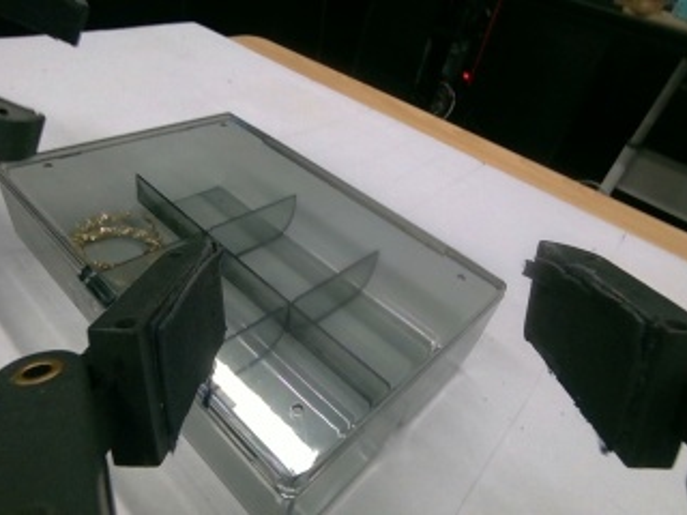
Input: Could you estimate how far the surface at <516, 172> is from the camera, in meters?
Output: 0.439 meters.
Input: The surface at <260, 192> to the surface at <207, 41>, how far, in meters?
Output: 0.330 meters.
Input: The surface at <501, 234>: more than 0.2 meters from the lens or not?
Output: Yes.
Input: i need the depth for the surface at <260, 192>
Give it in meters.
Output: 0.272 meters.
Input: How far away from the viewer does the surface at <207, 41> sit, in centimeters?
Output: 51.3 centimeters.
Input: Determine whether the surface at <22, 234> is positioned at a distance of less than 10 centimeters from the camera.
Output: No.
